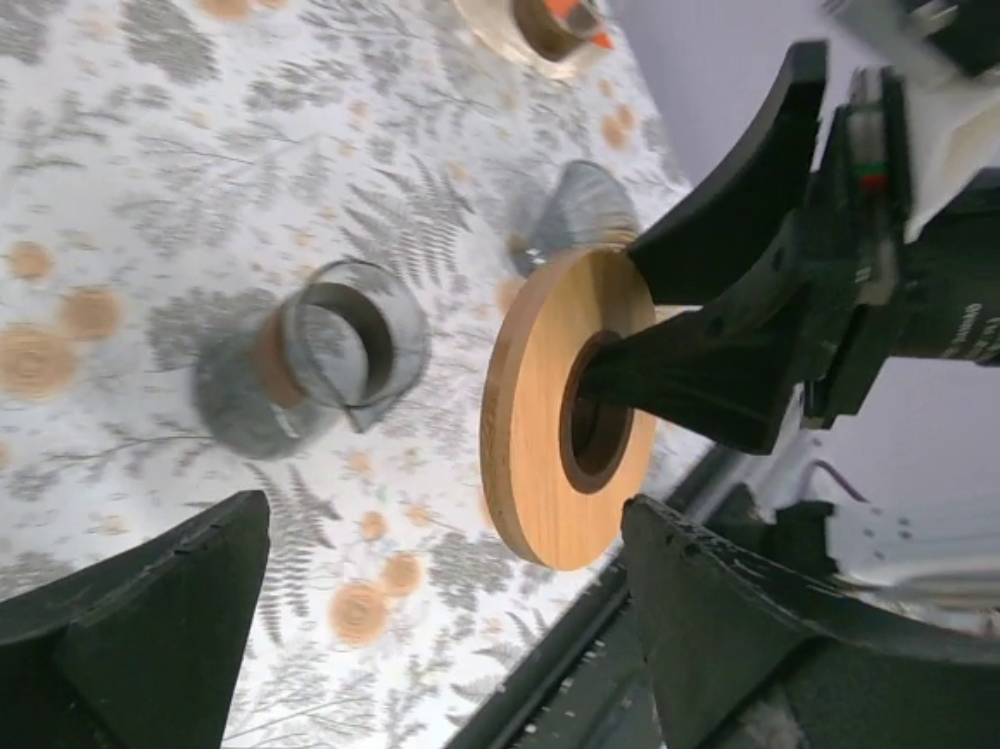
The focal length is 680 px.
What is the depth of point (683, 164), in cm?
80.6
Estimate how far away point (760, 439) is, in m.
0.235
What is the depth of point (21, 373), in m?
0.343
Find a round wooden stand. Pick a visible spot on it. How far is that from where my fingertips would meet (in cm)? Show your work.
Where the fingertips would meet: at (441, 508), depth ≈ 14.9 cm
Round wooden stand: at (563, 458), depth ≈ 23.6 cm
Forward = object depth − fingertip depth = 23.6 − 14.9 = 8.7 cm
Right of the fingertips ≈ 4.2 cm
Down from the fingertips ≈ -0.6 cm
Distance = √(forward² + right² + down²) = √(8.7² + 4.2² + (-0.6)²) = 9.7 cm
